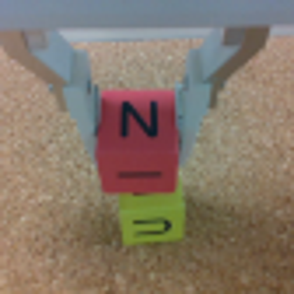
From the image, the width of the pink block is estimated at 3.5 centimetres.
